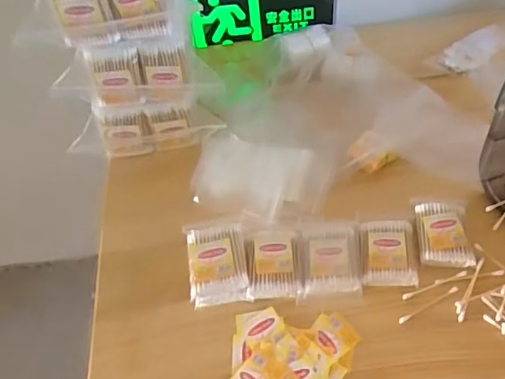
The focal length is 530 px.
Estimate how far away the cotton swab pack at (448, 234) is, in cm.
57.7
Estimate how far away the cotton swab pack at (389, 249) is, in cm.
55.9
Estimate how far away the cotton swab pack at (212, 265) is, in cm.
54.8
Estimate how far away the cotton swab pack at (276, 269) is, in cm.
55.3
